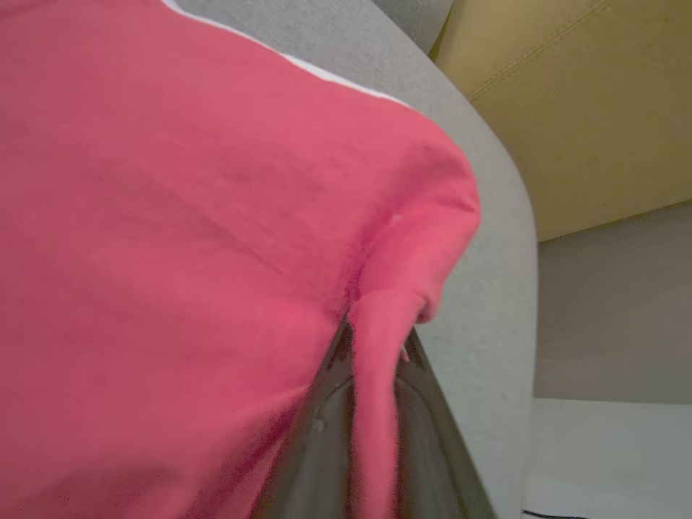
The camera is separated from the surface at 451,367 by 197 millimeters.
The camera is separated from the surface at 620,470 by 530 millimeters.
The camera is separated from the surface at 638,232 by 450 millimeters.
